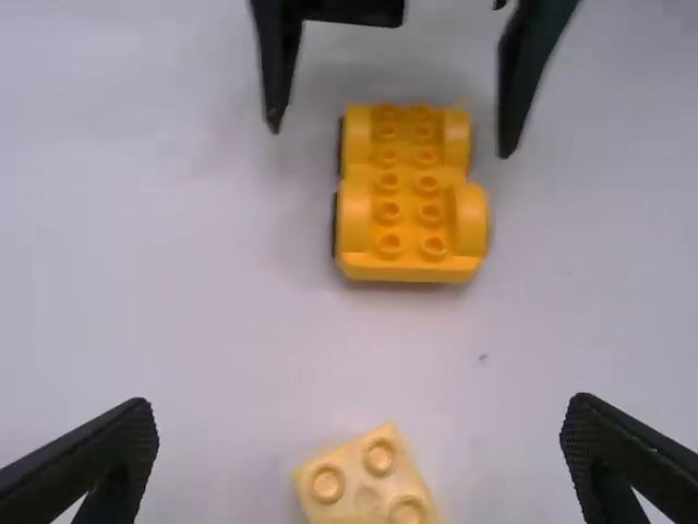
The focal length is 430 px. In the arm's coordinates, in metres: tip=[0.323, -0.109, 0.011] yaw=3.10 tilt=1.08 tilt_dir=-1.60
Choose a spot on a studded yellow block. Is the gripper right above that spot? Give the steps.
Studded yellow block: pixel (410, 221)
Where the gripper would land: (362, 452)
Error right in the image ~ 0.020 m
Error up in the image ~ 0.084 m
Image right, in the arm's axes = (cos(yaw), sin(yaw)) = (cos(3.10), sin(3.10)) = (-0.999, 0.042)
Image up, in the arm's axes = (-sin(yaw), cos(yaw)) = (-0.042, -0.999)
Move = error right * image right + error up * image up = 0.020 * (-0.999, 0.042) + 0.084 * (-0.042, -0.999) = (-0.024, -0.083) m
Goal = tip + move = (0.323, -0.109) + (-0.024, -0.083) = (0.299, -0.192) m
Distance to move = sqrt((-0.024)**2 + (-0.083)**2) = 0.086 m
Lined up (within 0.02 m)? 0.086 >= 0.02, so no
